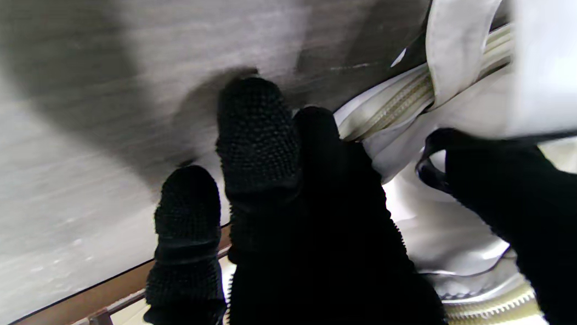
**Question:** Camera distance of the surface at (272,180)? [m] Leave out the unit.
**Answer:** 0.064

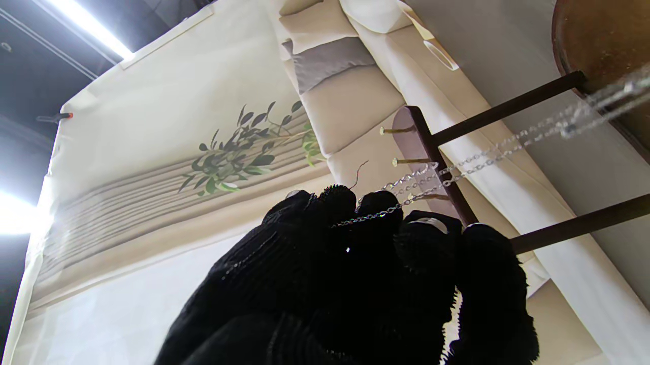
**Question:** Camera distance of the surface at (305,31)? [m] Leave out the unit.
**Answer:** 0.784

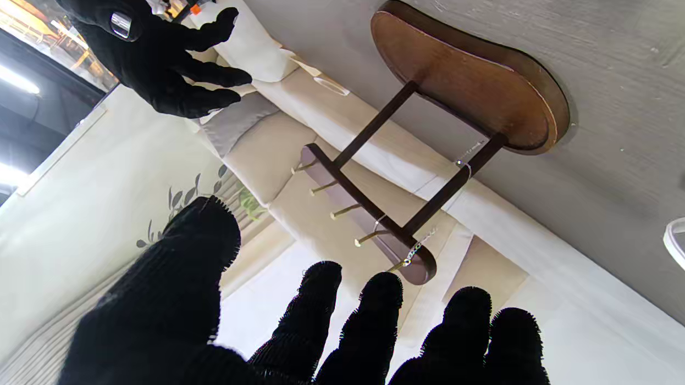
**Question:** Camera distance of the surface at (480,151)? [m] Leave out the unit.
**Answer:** 0.326

